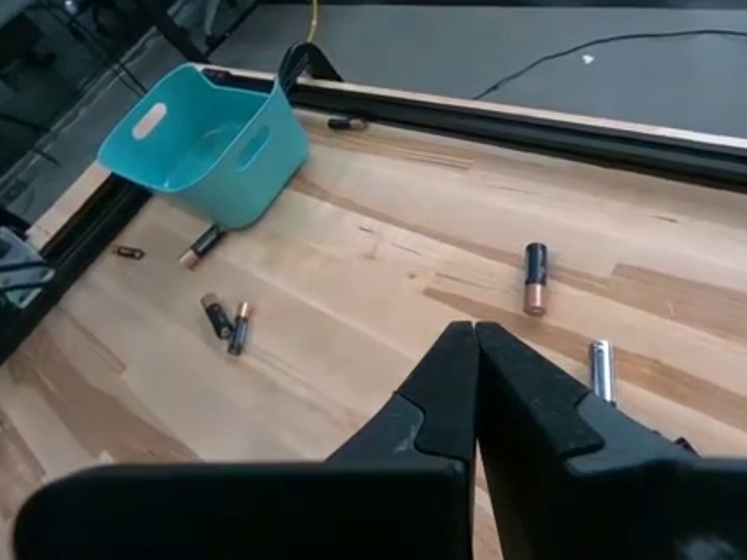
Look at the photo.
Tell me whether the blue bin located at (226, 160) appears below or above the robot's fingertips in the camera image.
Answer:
above
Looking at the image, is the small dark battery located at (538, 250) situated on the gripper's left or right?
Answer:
right
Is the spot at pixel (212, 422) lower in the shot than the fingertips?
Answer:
yes
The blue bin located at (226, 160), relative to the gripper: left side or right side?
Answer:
left
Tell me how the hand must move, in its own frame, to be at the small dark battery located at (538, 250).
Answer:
right: 2.4 inches, down: 3.0 inches and forward: 10.0 inches
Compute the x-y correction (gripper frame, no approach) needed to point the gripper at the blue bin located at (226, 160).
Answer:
left: 7.1 inches and down: 1.6 inches
